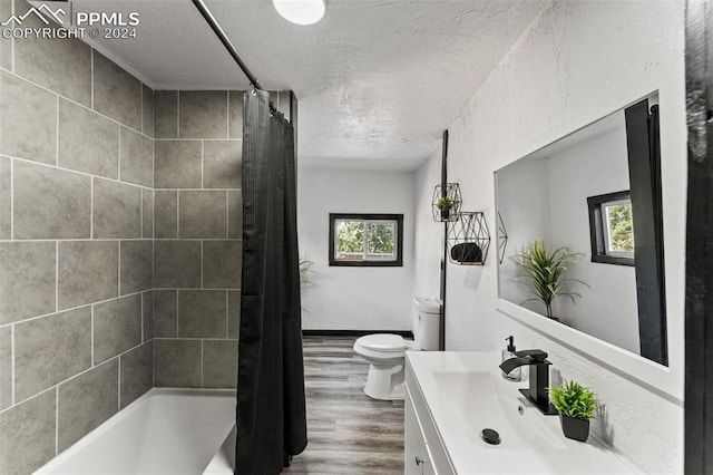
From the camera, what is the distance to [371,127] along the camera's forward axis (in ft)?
8.66

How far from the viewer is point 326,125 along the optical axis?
2.59 metres

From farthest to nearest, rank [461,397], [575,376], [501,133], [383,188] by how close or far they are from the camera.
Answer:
[383,188]
[501,133]
[461,397]
[575,376]

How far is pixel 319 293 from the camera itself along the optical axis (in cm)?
434

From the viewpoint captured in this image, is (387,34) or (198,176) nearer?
(387,34)

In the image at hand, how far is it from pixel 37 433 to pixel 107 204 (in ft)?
3.30

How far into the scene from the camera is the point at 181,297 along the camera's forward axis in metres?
1.97

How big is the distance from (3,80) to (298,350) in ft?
5.40

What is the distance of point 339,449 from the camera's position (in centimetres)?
212

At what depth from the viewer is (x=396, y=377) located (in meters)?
2.85

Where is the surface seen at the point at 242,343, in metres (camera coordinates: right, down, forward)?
(-0.49, 0.45, 1.35)

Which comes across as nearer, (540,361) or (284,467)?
(540,361)

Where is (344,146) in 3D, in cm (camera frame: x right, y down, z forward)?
(-12, -91, 320)

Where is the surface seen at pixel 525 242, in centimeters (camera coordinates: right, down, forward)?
(73, 2, 138)

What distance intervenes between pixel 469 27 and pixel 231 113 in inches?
55.3

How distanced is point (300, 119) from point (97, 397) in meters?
2.10

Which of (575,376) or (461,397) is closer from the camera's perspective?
(575,376)

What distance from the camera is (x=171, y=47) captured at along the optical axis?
1.54 metres

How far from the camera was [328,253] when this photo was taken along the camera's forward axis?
434 cm

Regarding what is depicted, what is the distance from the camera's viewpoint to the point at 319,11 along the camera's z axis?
49.1 inches

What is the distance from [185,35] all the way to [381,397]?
9.28 feet

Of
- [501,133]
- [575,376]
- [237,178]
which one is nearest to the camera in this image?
[575,376]

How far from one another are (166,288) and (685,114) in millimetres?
2349
